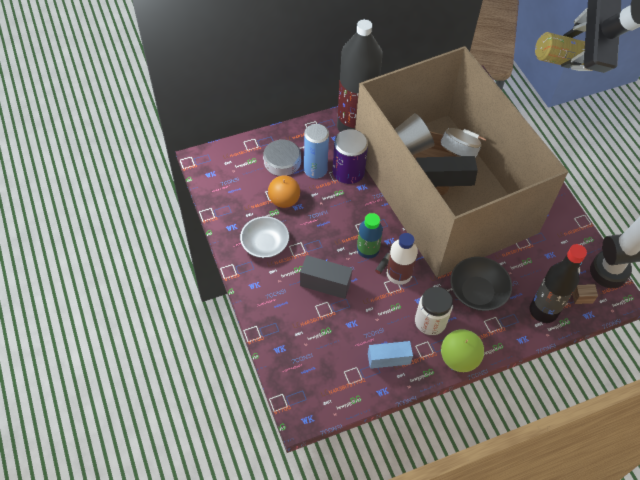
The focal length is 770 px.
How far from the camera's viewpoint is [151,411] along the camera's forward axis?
93.13 inches

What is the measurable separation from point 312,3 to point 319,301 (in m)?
0.652

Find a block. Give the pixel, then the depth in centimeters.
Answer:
(390,354), 148.2 centimeters

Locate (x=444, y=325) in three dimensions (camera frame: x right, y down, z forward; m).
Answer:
(0.246, 0.169, 1.526)

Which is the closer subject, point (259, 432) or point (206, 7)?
point (206, 7)

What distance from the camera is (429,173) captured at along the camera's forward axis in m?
1.638

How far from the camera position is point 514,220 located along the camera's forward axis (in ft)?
5.156

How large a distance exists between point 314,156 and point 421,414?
1052 mm

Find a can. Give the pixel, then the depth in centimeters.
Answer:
(350, 156), 166.1 centimeters

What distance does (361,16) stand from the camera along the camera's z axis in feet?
5.830

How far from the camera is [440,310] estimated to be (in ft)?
4.833

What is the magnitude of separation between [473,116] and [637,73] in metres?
1.690

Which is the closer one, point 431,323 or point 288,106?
point 431,323

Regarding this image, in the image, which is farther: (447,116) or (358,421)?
(447,116)

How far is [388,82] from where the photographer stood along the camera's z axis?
5.425ft

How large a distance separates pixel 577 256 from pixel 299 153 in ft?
2.181

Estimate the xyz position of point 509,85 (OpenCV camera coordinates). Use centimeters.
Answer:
(76.9, -62.7, 313.2)

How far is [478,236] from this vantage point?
5.092 feet

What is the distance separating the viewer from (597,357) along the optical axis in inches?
98.25
